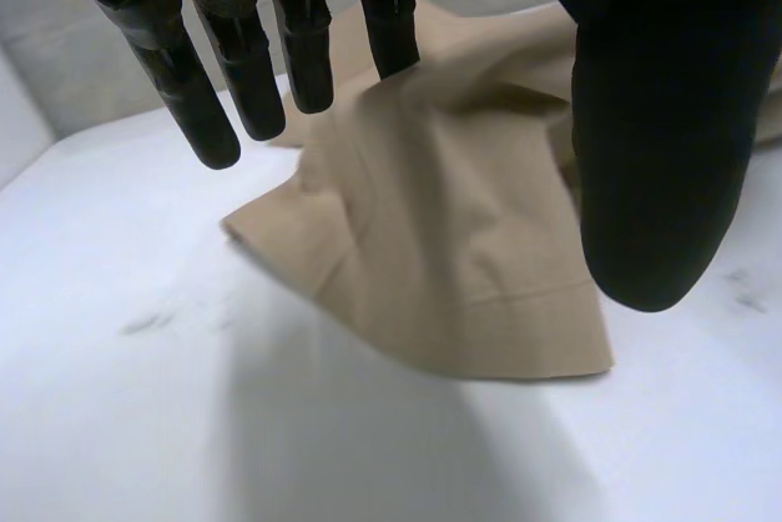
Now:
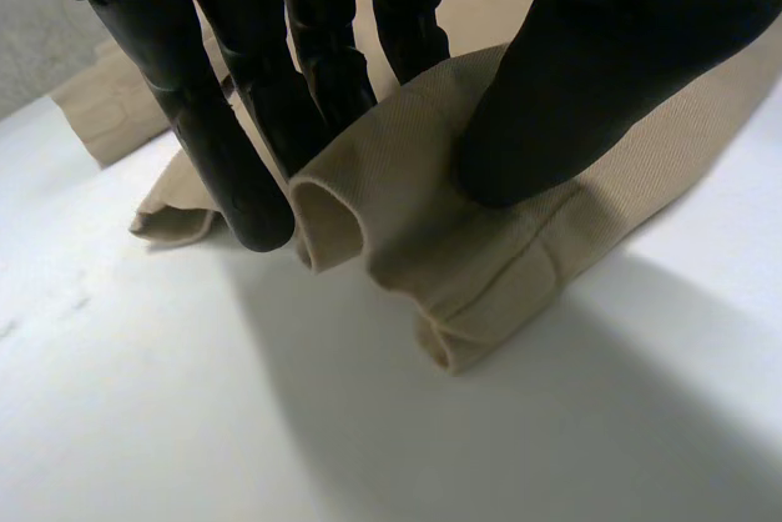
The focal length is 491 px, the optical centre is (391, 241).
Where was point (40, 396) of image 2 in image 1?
[182, 394]
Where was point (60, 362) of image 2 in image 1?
[201, 371]
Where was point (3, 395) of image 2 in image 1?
[154, 379]
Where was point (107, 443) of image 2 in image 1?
[228, 460]
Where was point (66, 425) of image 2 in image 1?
[199, 429]
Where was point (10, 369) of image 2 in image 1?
[162, 359]
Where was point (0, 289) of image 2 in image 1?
[161, 279]
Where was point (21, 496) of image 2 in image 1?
[159, 473]
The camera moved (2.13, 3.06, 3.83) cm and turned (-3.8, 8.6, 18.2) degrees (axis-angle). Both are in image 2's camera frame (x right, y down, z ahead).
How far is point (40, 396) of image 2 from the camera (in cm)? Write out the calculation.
Same point in image 1: (182, 394)
Lens distortion: small
With the camera's turn undone = (182, 394) rotated by (3.8, -8.6, -18.2) degrees = (154, 440)
Disparity in x = 154 - 40 = 114 px
Pixels from centre = 154 - 391 = -237 px
Depth = (focal length × move right - pixels from centre × move ahead) / disparity = (491 × 2.13 - (-237) × 3.83) / 114 = (1045.83 - (-907.71)) / 114 = 1953.54 / 114 = 17.1 cm
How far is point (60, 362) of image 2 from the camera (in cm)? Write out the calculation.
Same point in image 1: (201, 371)
Lens distortion: small
With the camera's turn undone = (201, 371) rotated by (3.8, -8.6, -18.2) degrees = (165, 411)
Disparity in x = 165 - 60 = 105 px
Pixels from centre = 165 - 391 = -226 px
Depth = (focal length × move right - pixels from centre × move ahead) / disparity = (491 × 2.13 - (-226) × 3.83) / 105 = (1045.83 - (-865.58)) / 105 = 1911.41 / 105 = 18.2 cm
